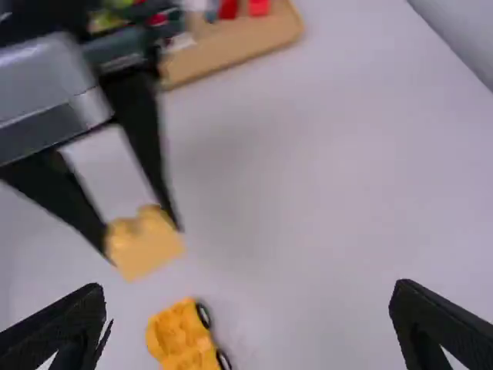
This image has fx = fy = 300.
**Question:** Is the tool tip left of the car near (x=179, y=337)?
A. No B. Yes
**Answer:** A. No

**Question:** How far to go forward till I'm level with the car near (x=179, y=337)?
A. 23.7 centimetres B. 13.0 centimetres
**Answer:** B. 13.0 centimetres

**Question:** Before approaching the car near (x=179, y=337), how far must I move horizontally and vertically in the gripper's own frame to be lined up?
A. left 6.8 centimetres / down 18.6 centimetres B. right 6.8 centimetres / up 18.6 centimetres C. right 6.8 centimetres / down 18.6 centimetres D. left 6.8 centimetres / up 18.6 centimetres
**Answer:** A. left 6.8 centimetres / down 18.6 centimetres

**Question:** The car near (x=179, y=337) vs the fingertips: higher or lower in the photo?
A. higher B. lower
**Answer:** B. lower

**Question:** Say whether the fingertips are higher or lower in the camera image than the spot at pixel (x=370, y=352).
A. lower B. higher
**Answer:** B. higher

